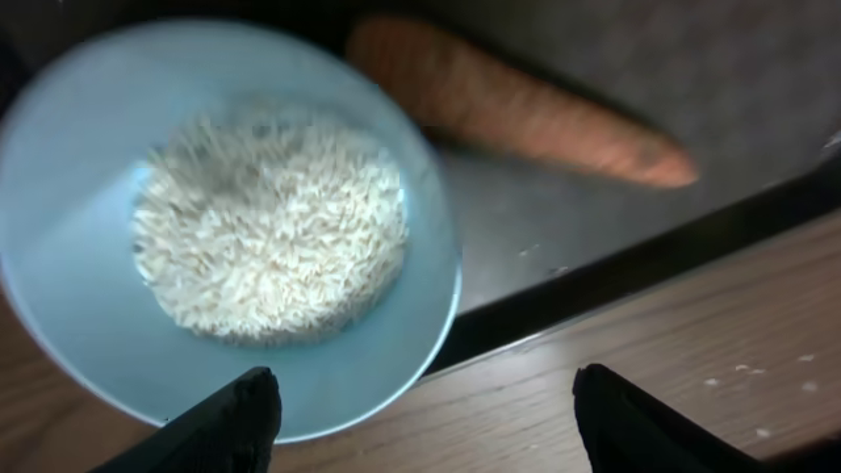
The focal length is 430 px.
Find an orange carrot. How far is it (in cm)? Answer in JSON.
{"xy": [527, 112], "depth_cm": 14.2}
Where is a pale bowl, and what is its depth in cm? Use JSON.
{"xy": [76, 250], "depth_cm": 12.6}
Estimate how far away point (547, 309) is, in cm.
17.8
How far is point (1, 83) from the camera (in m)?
0.132
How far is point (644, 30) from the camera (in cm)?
14.3
